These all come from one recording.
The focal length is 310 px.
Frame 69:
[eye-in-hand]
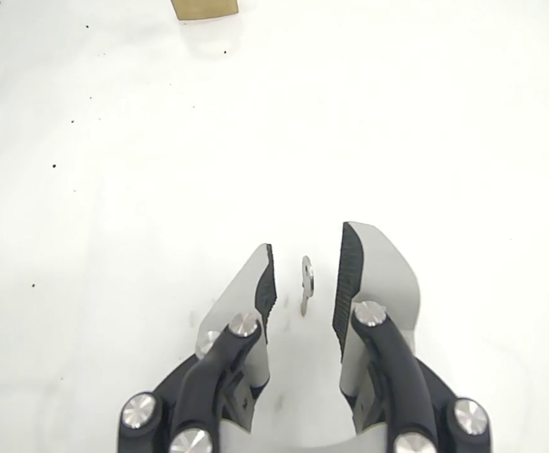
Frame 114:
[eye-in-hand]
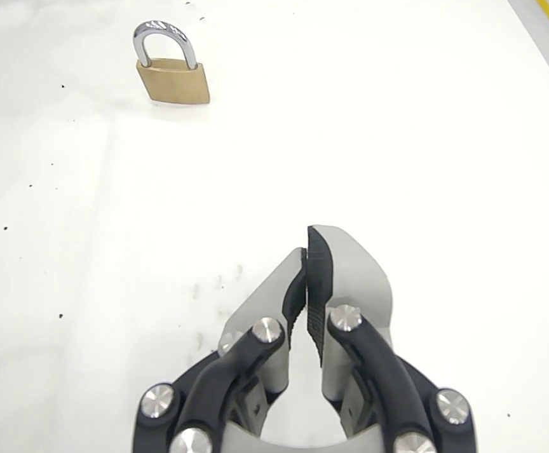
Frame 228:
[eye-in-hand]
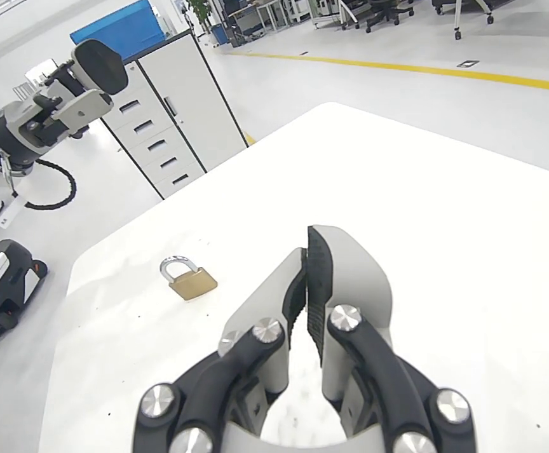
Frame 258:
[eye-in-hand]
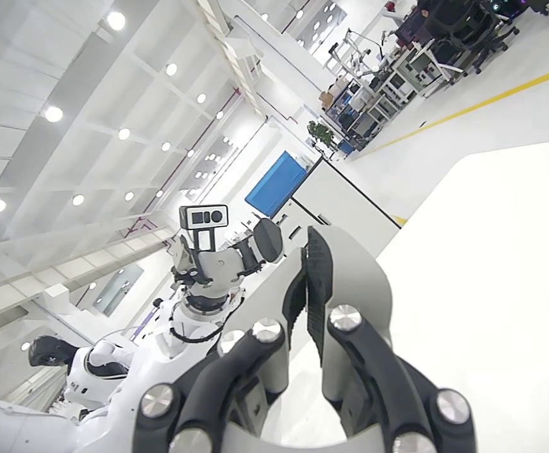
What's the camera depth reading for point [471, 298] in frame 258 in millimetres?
322 mm.
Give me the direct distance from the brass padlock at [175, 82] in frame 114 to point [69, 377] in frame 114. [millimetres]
211 mm.
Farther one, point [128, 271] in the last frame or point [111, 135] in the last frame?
Point [128, 271] in the last frame.
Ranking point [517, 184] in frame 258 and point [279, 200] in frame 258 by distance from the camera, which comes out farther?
Point [279, 200] in frame 258.
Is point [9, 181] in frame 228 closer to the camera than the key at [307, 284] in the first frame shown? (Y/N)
N.
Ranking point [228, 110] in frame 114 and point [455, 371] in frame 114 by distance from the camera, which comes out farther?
Point [228, 110] in frame 114.
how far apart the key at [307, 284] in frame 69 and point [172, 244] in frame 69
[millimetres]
79 mm.
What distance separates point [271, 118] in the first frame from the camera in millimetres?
195 mm.
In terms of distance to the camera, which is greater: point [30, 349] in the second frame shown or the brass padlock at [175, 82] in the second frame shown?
The brass padlock at [175, 82] in the second frame shown.
